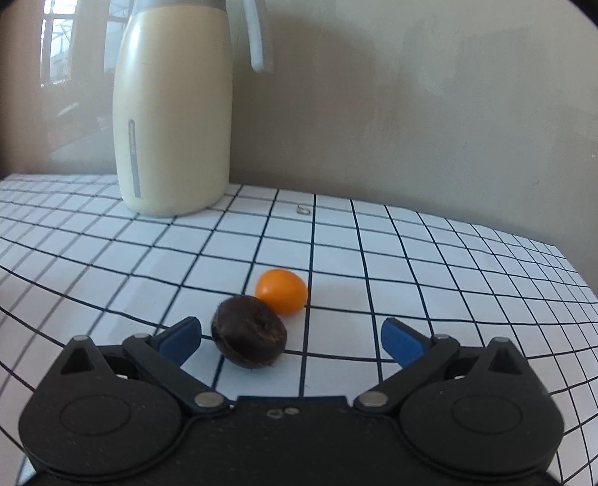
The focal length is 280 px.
Give me the range from the camera to the surface at (480, 275).
10 inches.
Checking: how far is the surface at (459, 181) from my camera right now?
13 inches.
how much farther is the surface at (252, 82) compared to the surface at (187, 124)
3 inches.
Identify whichever of the surface at (363, 168) and the surface at (133, 62) lies farther from the camera.
The surface at (363, 168).
Judging from the image, how far is the surface at (252, 82) from the surface at (363, 168)?
7 inches.
i need the depth for the surface at (500, 212)
14 inches.
